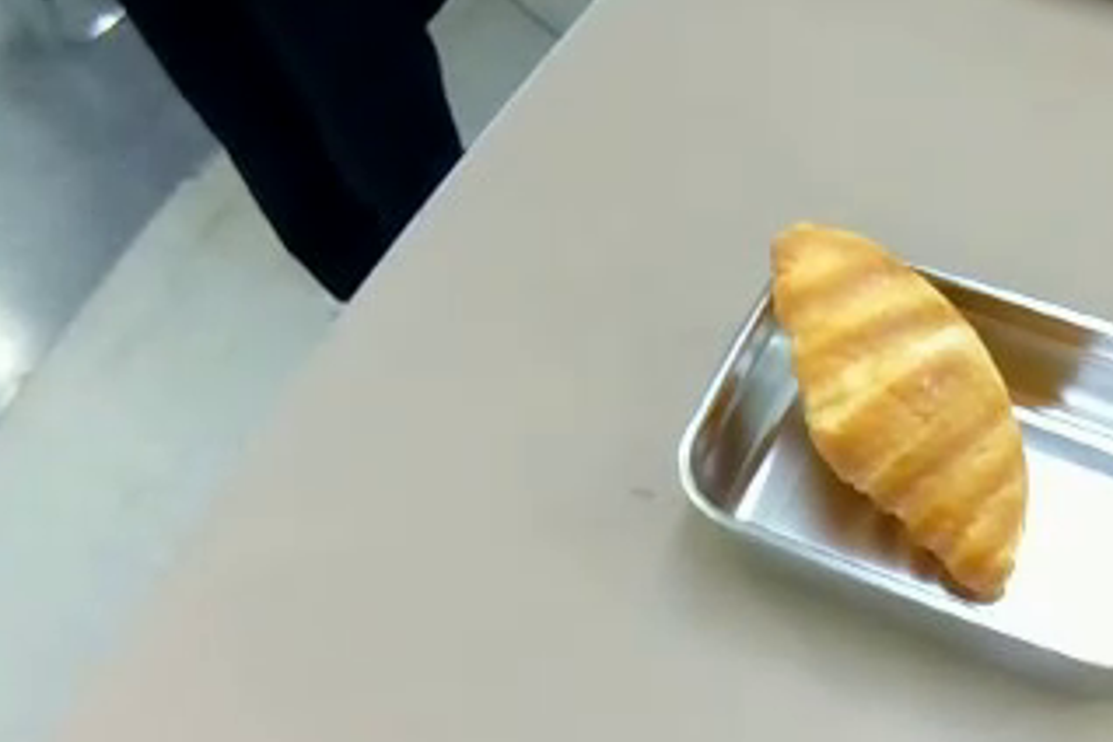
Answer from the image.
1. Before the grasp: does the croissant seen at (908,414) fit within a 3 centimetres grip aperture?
no
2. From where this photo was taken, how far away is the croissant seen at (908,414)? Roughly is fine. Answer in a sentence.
The distance between the lens and the croissant seen at (908,414) is 42 centimetres.
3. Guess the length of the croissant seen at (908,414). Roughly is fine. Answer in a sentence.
A ruler laid along the croissant seen at (908,414) would read about 13 centimetres.
